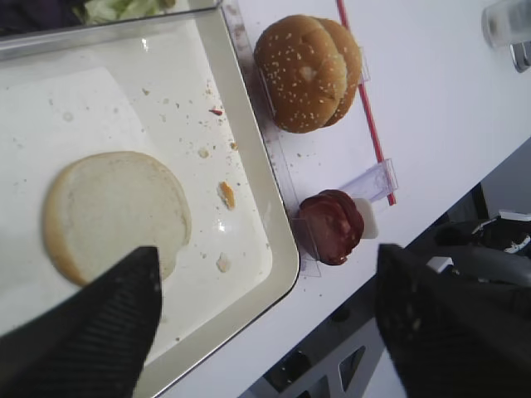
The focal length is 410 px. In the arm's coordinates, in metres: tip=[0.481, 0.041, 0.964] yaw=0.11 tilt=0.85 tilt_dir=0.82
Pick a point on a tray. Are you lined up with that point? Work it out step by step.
Tray: pixel (141, 93)
Going straight down, the gripper lands at: (81, 255)
Offset right in the picture: about 0.033 m
Offset up in the picture: about 0.110 m
Picture right, in the arm's axes = (cos(yaw), sin(yaw)) = (cos(0.11), sin(0.11)) = (0.994, 0.110)
Picture up, in the arm's axes = (-sin(yaw), cos(yaw)) = (-0.110, 0.994)
Move = offset right * picture right + offset up * picture up = 0.033 * (0.994, 0.110) + 0.110 * (-0.110, 0.994) = (0.021, 0.113) m
New position = tip + move = (0.481, 0.041) + (0.021, 0.113) = (0.502, 0.154) m
Distance to move = sqrt(0.021^2 + 0.113^2) = 0.115 m
Lined up (within 0.02 m)? 0.115 >= 0.02, so no
